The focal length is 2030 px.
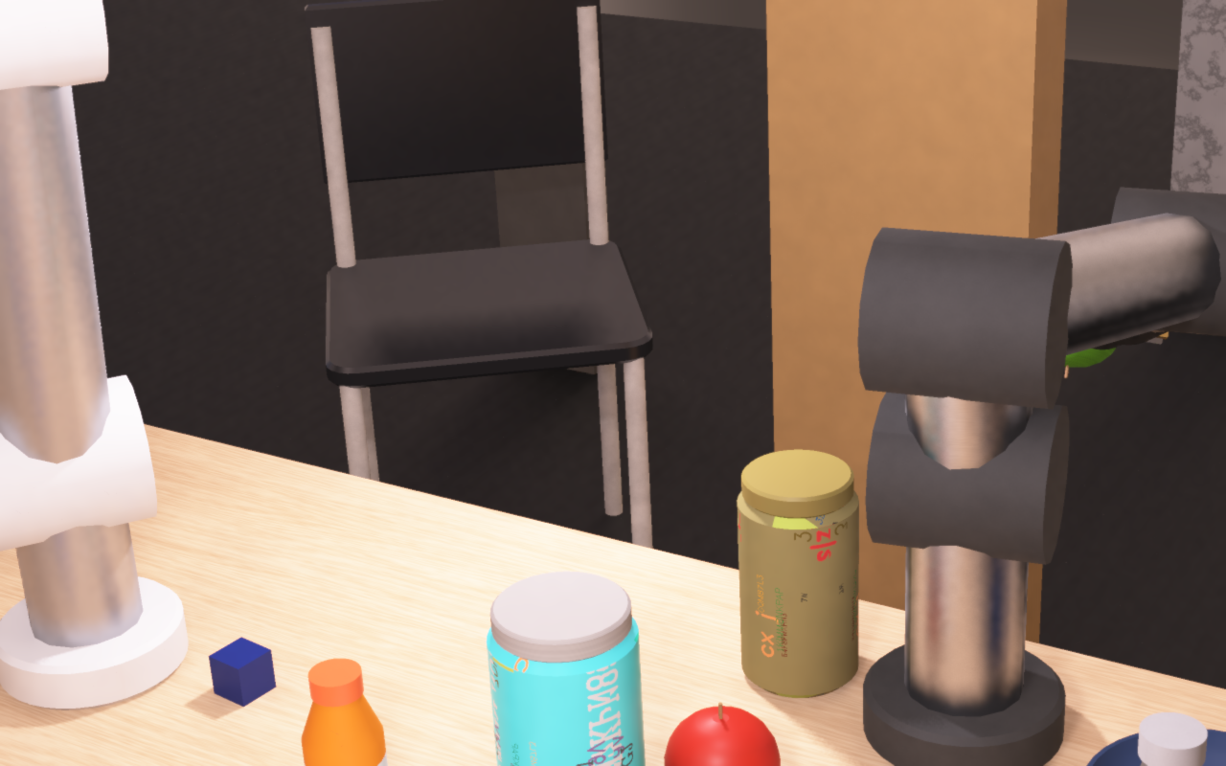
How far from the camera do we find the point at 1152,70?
5.391m

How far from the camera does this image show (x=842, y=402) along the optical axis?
241.1 centimetres

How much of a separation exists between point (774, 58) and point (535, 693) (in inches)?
50.78

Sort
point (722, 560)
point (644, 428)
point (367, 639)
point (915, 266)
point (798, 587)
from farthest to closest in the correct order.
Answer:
point (722, 560), point (644, 428), point (367, 639), point (798, 587), point (915, 266)

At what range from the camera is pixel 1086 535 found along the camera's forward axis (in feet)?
10.177

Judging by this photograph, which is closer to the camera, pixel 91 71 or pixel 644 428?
pixel 91 71

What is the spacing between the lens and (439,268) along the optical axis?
2990 mm

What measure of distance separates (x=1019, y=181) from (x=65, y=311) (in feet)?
4.039

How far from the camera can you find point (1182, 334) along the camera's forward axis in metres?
3.784

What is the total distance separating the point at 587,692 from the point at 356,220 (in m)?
3.553

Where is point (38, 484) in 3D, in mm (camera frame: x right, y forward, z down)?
(-369, 1305, 66)

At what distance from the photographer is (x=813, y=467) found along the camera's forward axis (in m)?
1.309

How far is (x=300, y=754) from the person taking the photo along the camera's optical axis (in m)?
1.303

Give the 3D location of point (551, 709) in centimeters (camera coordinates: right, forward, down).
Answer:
(-3.5, 113.5, 18.3)

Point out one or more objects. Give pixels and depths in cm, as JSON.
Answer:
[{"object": "cube", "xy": [242, 671], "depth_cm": 134.9}, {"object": "bottle", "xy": [341, 719], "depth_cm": 113.0}]

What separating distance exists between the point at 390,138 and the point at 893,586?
102.1 centimetres

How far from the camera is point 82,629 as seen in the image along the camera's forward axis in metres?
1.366

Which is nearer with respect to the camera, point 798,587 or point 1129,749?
point 1129,749
